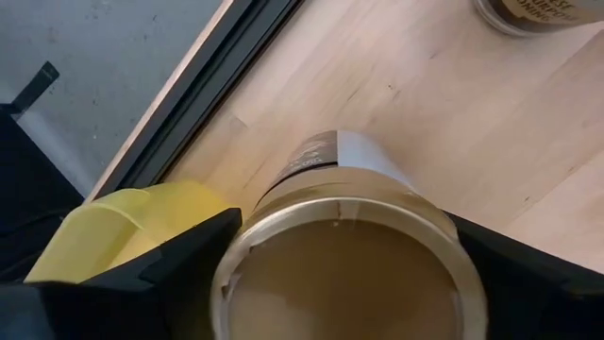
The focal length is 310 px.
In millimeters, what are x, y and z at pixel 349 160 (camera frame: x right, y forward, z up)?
(14, 95, 4)

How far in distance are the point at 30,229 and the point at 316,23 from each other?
1.037 ft

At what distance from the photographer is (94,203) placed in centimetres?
11.3

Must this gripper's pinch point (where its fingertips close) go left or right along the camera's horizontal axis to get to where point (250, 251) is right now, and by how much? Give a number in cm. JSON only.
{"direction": "left", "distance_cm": 2.2}

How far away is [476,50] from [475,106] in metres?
0.026

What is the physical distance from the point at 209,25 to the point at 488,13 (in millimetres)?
128

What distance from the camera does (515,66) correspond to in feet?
0.478

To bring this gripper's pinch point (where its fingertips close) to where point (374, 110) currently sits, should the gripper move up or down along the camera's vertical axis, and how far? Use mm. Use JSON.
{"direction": "up", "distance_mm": 51}

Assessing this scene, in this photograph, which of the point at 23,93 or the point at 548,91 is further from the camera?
the point at 23,93

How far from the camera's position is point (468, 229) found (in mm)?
84

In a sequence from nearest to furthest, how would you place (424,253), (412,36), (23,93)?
(424,253)
(412,36)
(23,93)

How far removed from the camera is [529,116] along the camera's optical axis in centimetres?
15.1

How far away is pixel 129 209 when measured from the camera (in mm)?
116

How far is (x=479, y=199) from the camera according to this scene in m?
0.164

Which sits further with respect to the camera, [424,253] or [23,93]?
[23,93]

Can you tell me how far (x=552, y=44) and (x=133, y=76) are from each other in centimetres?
118.8

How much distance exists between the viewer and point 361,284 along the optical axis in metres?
0.067

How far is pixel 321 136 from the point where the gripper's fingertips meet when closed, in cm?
5.4

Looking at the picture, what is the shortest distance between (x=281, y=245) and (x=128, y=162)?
128mm

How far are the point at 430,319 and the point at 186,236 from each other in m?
0.063

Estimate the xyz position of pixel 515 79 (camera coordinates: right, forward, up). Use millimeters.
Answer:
(103, 147, 45)

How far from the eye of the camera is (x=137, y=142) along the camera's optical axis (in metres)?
0.155

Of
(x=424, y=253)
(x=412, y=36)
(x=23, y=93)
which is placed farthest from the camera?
(x=23, y=93)

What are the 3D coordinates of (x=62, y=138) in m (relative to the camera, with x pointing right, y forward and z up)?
(-0.915, 1.146, 0.131)

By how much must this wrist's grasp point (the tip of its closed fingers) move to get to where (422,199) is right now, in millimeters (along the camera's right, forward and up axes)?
(17, -38, 13)

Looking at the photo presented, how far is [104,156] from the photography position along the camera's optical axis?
114.5 centimetres

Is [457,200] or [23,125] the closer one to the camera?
[457,200]
